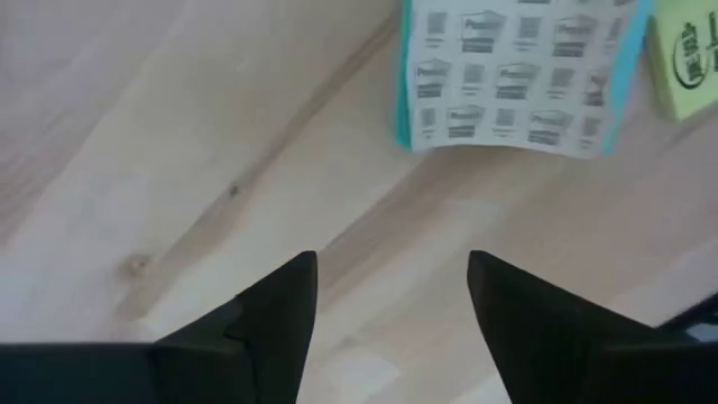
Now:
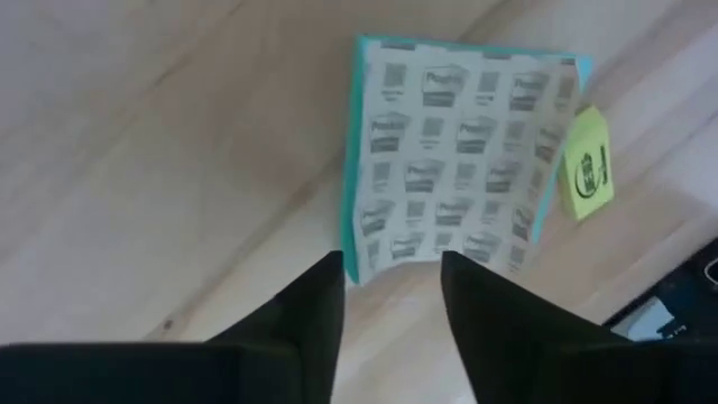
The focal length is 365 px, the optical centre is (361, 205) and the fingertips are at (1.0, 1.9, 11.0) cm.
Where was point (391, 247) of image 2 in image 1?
[447, 121]
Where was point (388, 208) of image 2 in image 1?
[444, 69]
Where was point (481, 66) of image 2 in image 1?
out of view
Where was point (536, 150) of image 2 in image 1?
[616, 2]
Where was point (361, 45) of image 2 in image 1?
out of view
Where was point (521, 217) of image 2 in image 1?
[595, 82]
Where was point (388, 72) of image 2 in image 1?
out of view
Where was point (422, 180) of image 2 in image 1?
[481, 37]
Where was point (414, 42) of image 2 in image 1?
out of view
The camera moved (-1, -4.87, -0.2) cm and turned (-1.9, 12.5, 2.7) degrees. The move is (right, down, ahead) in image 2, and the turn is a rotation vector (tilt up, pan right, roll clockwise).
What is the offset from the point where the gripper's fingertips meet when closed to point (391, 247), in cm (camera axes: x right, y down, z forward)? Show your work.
Same point in image 1: (447, 121)
Lens distortion: small
Corrected for the turn = (447, 121) rotated by (1.9, -12.5, -2.7) degrees = (362, 108)
Disparity in y = 108 - 247 = -139 px
Pixels from centre = 108 - 205 = -97 px
Depth = (focal length × move down - pixels from centre × move ahead) / disparity = (365 × (-4.87) - (-97) × (-0.2)) / (-139) = (-1777.55 - 19.4) / (-139) = -1796.95 / (-139) = 12.9 cm
Right of the camera = (x - centre x) × depth / focal length = (391 - 361) × 12.9 / 365 = 1.1 cm
Down from the camera = (y - centre y) × depth / focal length = (247 - 205) × 12.9 / 365 = 1.5 cm
From the fingertips = (right, down, depth) - fingertips = (1.1, 1.5, 12.9) - (1.0, 1.9, 11.0) = (0.1, -0.4, 1.9) cm
Between the fingers? no
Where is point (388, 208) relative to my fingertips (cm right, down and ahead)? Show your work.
Same point in image 1: (444, 69)
Lens distortion: small
Corrected for the turn = (444, 69) rotated by (1.9, -12.5, -2.7) degrees = (357, 56)
Disparity in y = 56 - 208 = -152 px
Pixels from centre = 56 - 205 = -149 px
Depth = (focal length × move down - pixels from centre × move ahead) / disparity = (365 × (-4.87) - (-149) × (-0.2)) / (-152) = (-1777.55 - 29.8) / (-152) = -1807.35 / (-152) = 11.9 cm
Right of the camera = (x - centre x) × depth / focal length = (388 - 361) × 11.9 / 365 = 0.9 cm
Down from the camera = (y - centre y) × depth / focal length = (208 - 205) × 11.9 / 365 = 0.1 cm
From the fingertips = (right, down, depth) - fingertips = (0.9, 0.1, 11.9) - (1.0, 1.9, 11.0) = (-0.1, -1.8, 0.9) cm
Between the fingers? no
